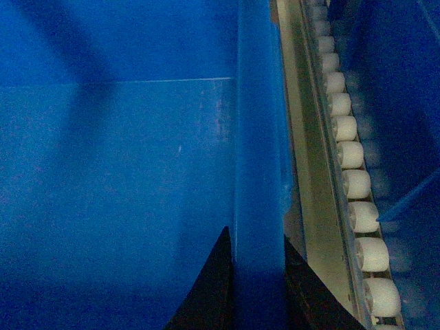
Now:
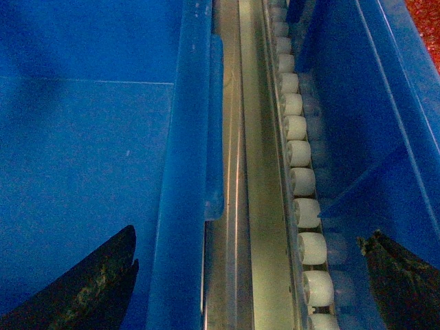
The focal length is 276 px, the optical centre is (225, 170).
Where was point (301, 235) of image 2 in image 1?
[359, 240]
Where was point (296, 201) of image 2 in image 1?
[351, 204]
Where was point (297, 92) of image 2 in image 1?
[344, 91]
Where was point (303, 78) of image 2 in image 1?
[350, 76]
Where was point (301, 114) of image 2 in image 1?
[350, 114]
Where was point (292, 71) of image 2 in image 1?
[337, 70]
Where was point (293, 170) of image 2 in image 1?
[345, 173]
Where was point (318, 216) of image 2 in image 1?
[377, 220]
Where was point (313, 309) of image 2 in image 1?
[377, 319]
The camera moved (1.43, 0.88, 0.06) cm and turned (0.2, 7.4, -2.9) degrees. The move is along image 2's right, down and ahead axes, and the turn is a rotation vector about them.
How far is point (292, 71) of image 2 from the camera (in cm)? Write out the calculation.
In image 1: (337, 70)
Lens distortion: small
With the camera's turn undone = (337, 70) rotated by (-0.2, -7.4, 2.9) degrees = (302, 80)
Parallax in x = 302 - 292 = 10 px
Pixels from centre = 302 - 225 = 77 px
Depth = (focal length × move right - pixels from centre × move ahead) / parallax = (276 × 1.43 - 77 × 0.06) / 10 = (394.68 - 4.62) / 10 = 390.06 / 10 = 39.0 cm
